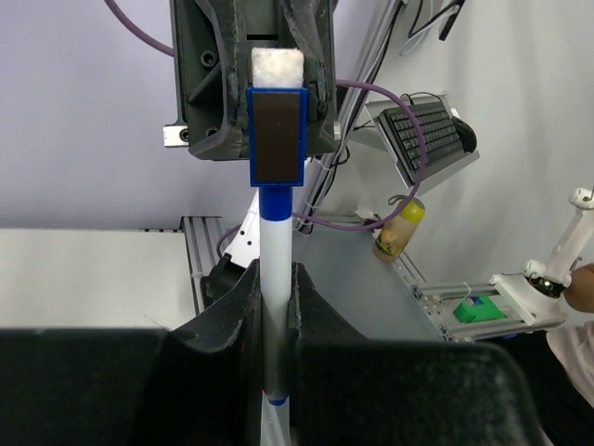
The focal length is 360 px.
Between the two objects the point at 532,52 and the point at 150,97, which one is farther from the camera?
the point at 532,52

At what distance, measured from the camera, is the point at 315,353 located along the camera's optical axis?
3.3 centimetres

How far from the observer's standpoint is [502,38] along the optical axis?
894mm

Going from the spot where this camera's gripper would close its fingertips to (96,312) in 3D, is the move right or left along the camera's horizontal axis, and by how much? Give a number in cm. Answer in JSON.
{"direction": "left", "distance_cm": 32.0}

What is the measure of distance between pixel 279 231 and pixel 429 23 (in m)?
0.566

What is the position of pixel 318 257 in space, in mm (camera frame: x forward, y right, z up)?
(873, 55, -78)

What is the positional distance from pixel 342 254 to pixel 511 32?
0.694 metres

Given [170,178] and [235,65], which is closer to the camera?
[235,65]

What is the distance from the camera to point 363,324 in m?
0.747

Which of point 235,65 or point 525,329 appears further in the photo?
point 525,329

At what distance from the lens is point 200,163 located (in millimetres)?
755

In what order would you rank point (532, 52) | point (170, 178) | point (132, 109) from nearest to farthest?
point (132, 109) → point (170, 178) → point (532, 52)

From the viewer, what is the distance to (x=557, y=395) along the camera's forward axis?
0.928 m

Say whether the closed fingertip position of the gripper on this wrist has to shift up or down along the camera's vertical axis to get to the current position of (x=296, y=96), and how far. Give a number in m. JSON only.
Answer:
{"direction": "up", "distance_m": 0.046}

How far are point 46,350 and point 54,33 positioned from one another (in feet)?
2.196

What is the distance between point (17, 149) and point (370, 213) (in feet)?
2.798

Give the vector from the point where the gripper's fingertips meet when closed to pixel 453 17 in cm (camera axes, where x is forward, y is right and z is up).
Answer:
(37.4, 23.6, 32.1)

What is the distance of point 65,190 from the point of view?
695 millimetres

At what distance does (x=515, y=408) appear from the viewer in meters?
0.031

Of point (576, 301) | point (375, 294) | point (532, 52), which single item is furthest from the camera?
point (532, 52)

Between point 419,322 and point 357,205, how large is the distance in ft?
1.367

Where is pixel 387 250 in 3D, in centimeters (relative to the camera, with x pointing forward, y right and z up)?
(91.6, 23.1, -6.3)

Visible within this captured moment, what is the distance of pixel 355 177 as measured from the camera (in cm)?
103.6

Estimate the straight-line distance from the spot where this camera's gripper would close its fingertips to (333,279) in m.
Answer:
0.694

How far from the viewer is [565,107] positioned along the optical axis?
1118 millimetres

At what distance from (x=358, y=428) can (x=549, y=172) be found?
5.158 ft

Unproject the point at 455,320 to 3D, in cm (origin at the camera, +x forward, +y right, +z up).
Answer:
(86.1, 38.0, -22.6)
